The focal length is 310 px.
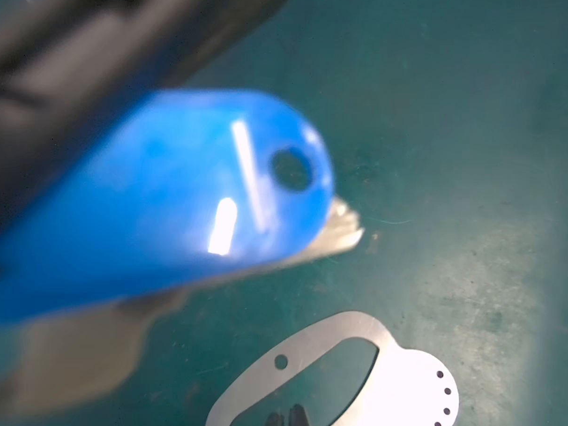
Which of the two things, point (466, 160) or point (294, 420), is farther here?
point (466, 160)

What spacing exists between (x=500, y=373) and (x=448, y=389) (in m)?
0.030

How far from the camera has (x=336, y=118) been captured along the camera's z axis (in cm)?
23.0

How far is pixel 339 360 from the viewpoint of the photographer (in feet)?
0.578

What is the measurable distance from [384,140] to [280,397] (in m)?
0.167

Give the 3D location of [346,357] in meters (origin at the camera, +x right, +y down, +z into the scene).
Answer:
(0.036, 0.079, 0.176)

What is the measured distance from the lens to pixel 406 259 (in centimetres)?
19.1

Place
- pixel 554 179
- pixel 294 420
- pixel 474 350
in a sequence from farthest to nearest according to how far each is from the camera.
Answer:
pixel 554 179
pixel 474 350
pixel 294 420

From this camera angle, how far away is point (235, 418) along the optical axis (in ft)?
0.565

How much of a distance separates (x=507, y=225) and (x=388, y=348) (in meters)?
0.101

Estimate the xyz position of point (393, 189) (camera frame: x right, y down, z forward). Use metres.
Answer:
(0.072, -0.013, 0.207)

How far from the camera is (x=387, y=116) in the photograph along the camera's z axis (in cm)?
22.6

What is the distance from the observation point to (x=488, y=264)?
0.607 feet

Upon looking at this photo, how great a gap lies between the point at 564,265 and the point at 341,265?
12.7 cm

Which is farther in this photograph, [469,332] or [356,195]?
[356,195]

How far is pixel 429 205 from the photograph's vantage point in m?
0.201

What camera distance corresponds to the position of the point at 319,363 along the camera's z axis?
177 mm
